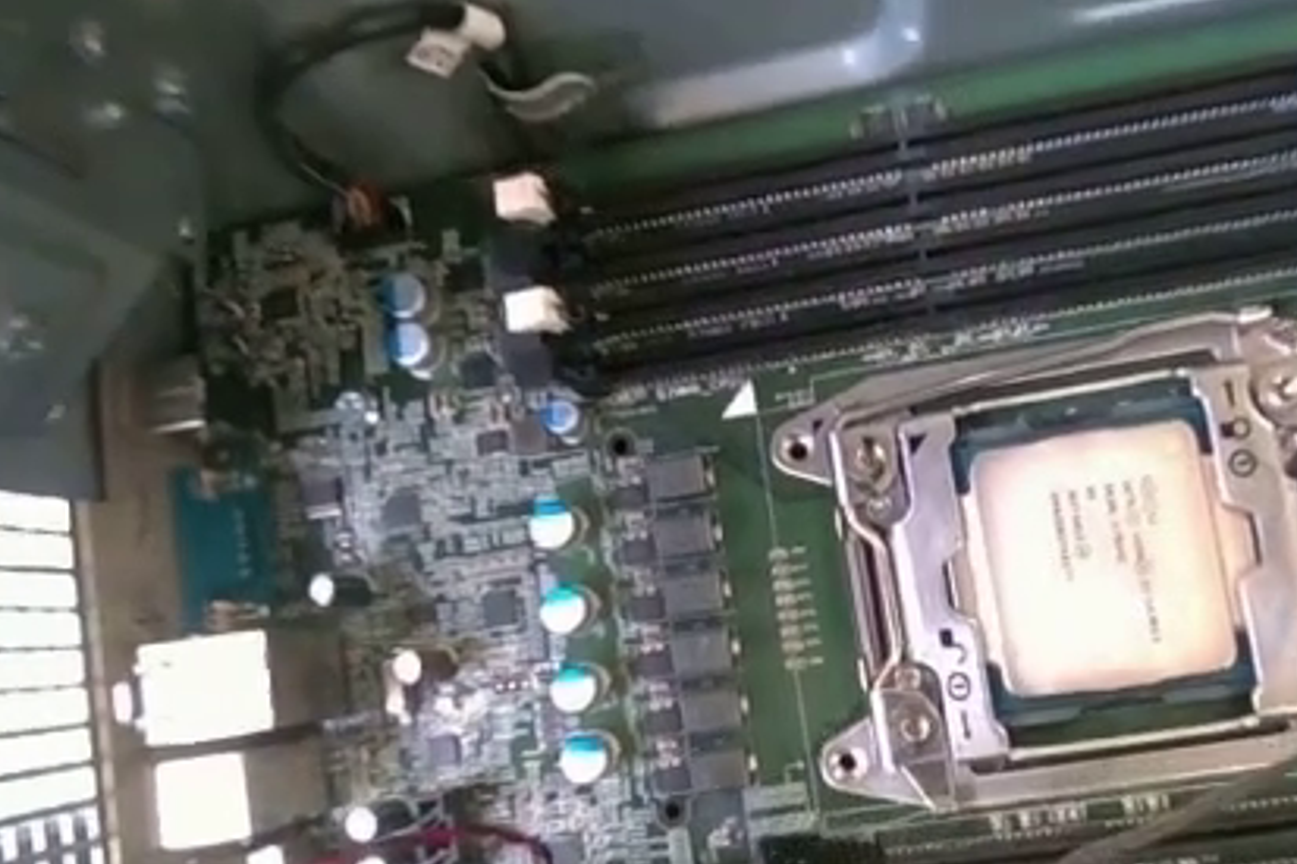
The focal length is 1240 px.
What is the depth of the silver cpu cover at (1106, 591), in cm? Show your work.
Real size ≈ 7.6 cm
Edge pixels: (1061, 344), (1142, 785)
Apparent size = √((1142 − 1061)² + (785 − 344)²) = 448 px
Distance = focal length × real size ÷ apparent size = 1240 × 7.6 ÷ 448 = 21.0 cm
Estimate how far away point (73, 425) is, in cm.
20.5
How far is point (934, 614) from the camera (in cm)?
20.9
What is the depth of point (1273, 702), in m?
0.200
